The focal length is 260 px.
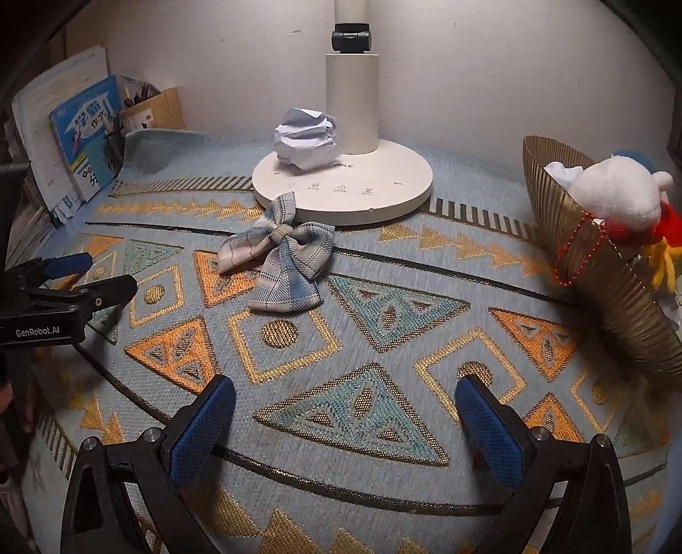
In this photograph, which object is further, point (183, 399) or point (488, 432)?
point (183, 399)

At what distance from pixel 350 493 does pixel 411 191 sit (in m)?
0.191

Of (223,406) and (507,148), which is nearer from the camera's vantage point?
(223,406)

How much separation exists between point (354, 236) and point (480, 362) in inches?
4.35

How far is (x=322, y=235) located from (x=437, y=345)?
0.288 feet

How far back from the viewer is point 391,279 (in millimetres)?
150

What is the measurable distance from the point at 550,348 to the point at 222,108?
1.458 ft

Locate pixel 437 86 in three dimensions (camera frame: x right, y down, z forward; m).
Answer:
(0.100, -0.221, 0.200)

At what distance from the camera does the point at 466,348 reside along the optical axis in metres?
0.122

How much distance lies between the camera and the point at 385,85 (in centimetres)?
21.2

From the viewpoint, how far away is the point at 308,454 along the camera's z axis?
0.308 feet

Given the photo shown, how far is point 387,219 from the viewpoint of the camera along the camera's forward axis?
176mm

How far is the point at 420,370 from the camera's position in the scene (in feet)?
0.382

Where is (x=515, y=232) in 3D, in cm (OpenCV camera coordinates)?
(14.4, -5.2, 18.1)

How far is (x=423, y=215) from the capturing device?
18.7 cm

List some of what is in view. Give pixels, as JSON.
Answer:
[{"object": "white plush toy", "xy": [614, 196]}]

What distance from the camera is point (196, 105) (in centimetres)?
26.4

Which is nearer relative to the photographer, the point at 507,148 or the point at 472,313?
the point at 472,313
